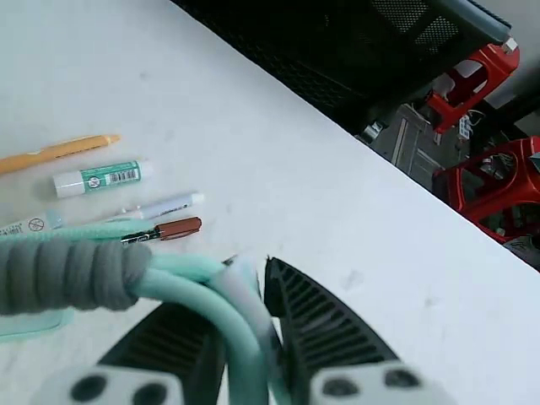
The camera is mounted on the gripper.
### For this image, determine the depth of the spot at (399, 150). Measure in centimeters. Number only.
177.2

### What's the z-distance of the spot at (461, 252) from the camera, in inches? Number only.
21.0

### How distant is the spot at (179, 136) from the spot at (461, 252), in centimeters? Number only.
40.7

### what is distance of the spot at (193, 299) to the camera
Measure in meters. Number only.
0.099

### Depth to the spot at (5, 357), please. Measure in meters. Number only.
0.261

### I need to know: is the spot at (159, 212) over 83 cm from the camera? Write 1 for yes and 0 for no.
0

